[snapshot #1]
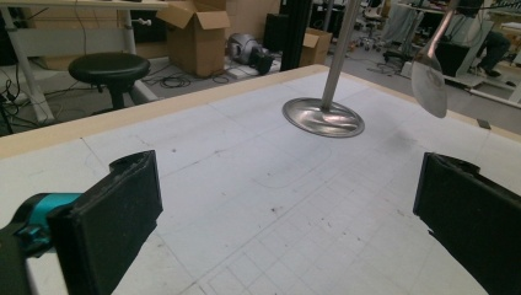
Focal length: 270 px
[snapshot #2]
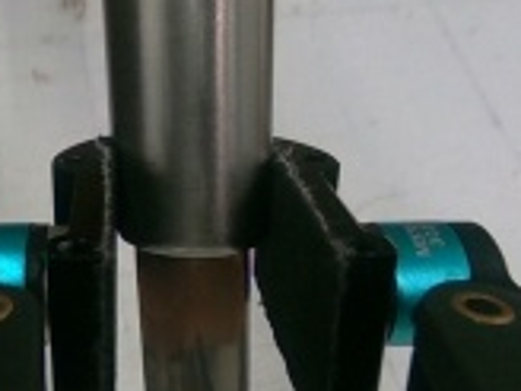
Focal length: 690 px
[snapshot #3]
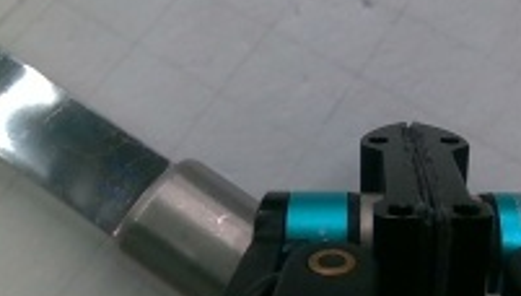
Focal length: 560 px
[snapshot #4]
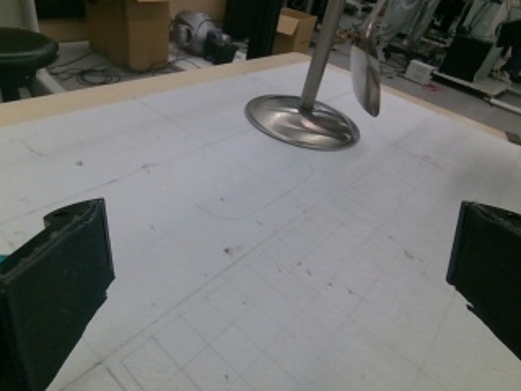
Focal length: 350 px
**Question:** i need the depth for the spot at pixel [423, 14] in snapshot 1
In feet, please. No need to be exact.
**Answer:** 11 feet.

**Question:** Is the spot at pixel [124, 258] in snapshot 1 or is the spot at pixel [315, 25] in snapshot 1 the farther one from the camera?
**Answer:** The spot at pixel [315, 25] in snapshot 1.

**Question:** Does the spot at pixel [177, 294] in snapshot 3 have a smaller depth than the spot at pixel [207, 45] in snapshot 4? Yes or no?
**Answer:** Yes.

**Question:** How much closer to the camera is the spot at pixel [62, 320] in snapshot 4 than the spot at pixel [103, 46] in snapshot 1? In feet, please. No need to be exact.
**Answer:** 6 feet.

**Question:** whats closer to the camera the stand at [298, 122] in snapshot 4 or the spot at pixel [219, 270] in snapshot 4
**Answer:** The spot at pixel [219, 270] in snapshot 4.

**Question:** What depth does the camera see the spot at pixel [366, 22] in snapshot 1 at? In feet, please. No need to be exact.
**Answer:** 13 feet.

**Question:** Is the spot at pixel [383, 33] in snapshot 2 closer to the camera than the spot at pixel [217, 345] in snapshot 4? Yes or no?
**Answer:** No.

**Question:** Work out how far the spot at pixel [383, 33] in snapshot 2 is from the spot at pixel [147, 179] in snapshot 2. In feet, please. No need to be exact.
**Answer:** 1 foot.

